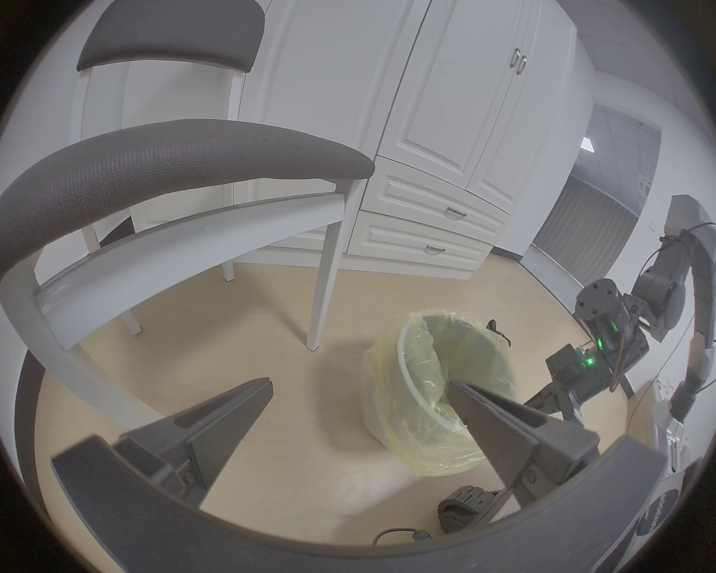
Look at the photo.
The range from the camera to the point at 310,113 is 396 mm.
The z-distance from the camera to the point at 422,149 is 524 mm.
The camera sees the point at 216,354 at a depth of 385 mm.
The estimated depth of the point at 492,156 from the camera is 573 mm.
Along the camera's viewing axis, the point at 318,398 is 389 mm out.
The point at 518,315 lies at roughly 958 mm from the camera.
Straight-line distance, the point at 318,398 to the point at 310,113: 704 mm.
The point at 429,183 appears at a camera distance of 608 mm.
